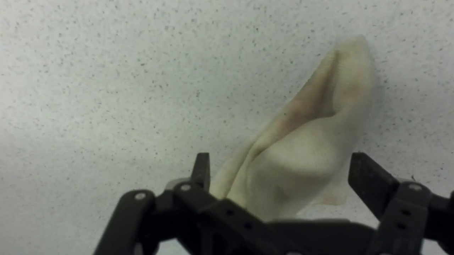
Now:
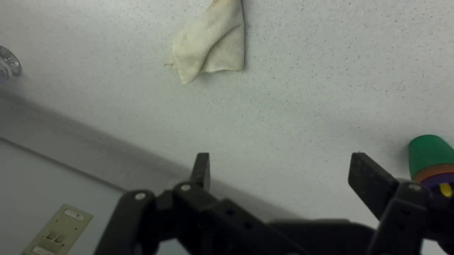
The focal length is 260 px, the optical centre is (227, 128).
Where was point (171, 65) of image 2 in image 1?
hidden
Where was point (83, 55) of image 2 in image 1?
[40, 215]
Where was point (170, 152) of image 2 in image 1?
out of view
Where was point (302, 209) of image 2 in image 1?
out of view
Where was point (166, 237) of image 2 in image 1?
on the gripper
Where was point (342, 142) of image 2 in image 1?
out of view
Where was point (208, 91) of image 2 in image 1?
hidden
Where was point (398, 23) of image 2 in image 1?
out of view
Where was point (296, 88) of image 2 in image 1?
hidden
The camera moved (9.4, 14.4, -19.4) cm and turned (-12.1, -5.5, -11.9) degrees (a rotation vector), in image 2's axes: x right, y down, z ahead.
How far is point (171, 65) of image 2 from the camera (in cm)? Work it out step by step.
Match in image 1: hidden, so can't triangulate
Depth by eye ≈ 50.6 cm
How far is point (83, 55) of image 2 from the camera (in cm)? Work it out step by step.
Match in image 1: (40, 215)
Lens distortion: small
Corrected for the turn = (40, 215) rotated by (12.1, 5.5, 11.9) degrees = (73, 120)
Parallax in y = 120 - 55 = 65 px
Pixels from centre = 120 - 128 = -8 px
Depth = (focal length × move down - pixels from centre × move ahead) / parallax = (260 × 14.4 - (-8) × (-19.4)) / 65 = (3744 - 155.2) / 65 = 3588.8 / 65 = 55.2 cm
